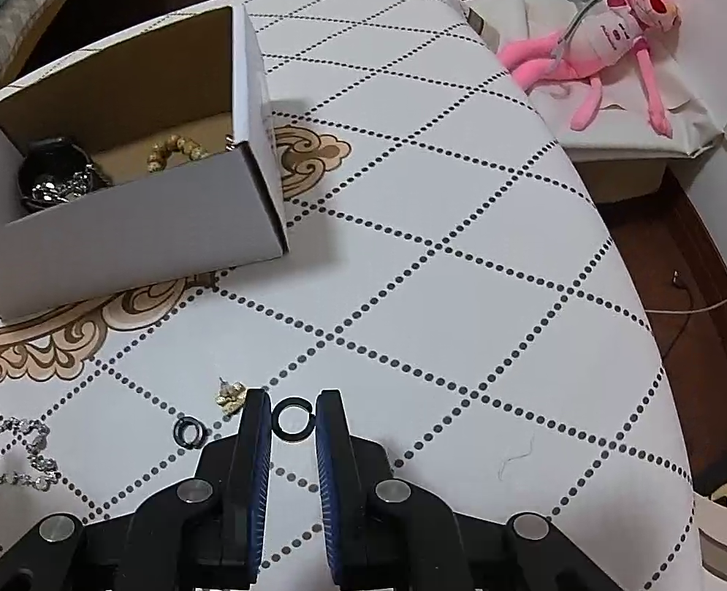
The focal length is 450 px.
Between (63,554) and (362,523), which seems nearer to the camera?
(63,554)

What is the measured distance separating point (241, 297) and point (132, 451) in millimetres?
84

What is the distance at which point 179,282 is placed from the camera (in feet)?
0.662

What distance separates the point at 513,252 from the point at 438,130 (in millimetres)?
83

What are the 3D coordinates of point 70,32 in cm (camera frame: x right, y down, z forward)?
(-111.8, -106.3, 128.0)

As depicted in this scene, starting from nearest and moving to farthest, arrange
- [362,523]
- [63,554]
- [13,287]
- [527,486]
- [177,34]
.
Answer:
[63,554], [362,523], [527,486], [13,287], [177,34]

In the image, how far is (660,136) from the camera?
54.3cm

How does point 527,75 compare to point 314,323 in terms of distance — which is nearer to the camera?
point 314,323

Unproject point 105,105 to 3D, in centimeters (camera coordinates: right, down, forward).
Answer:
(-15.2, -11.6, 22.1)

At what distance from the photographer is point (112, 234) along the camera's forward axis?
0.529ft

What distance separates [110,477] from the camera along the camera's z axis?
0.524ft

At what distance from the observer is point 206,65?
221 mm

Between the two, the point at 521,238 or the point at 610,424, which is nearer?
the point at 610,424

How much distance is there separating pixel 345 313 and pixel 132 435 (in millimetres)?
107

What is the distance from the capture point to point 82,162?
0.225 metres

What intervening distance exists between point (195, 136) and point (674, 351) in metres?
0.730

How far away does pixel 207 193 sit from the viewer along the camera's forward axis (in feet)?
0.512

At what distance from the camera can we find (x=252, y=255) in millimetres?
197

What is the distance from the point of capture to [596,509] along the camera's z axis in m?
0.144

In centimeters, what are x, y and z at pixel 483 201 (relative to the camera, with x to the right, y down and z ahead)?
(5.9, -4.5, 21.0)

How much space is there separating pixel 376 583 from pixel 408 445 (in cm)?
10.2

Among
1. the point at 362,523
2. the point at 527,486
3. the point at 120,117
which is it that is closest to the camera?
the point at 362,523

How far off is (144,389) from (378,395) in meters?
0.102
